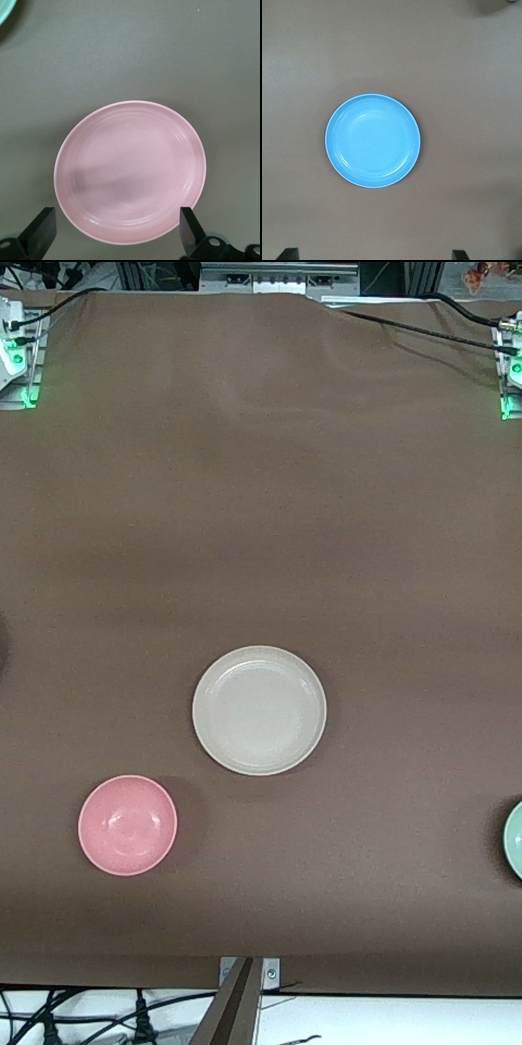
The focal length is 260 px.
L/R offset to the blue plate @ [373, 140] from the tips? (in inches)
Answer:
Left 1.2 inches.
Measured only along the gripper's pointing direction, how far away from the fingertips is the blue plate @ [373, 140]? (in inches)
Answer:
15.7 inches.
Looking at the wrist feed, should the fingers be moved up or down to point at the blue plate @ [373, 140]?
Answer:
Up.
